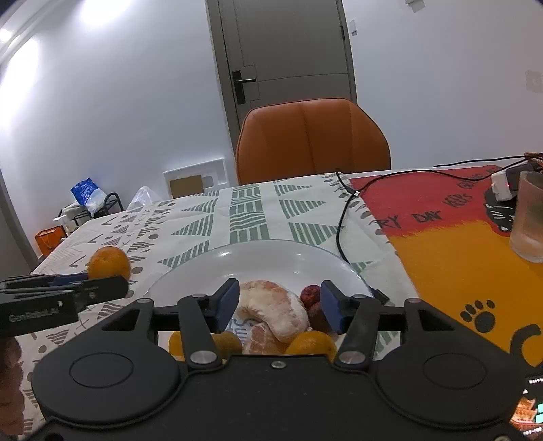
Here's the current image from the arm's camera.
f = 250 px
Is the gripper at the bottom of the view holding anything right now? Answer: Nothing, it seems
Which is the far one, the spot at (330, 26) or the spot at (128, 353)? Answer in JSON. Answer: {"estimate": "spot at (330, 26)"}
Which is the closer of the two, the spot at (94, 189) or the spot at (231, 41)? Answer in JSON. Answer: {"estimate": "spot at (231, 41)"}
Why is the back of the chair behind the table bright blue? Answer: Brown
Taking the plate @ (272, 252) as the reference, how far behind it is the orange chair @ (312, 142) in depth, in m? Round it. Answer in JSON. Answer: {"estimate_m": 0.51}
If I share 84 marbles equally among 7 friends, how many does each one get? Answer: 12 marbles each
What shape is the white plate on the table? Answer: Round
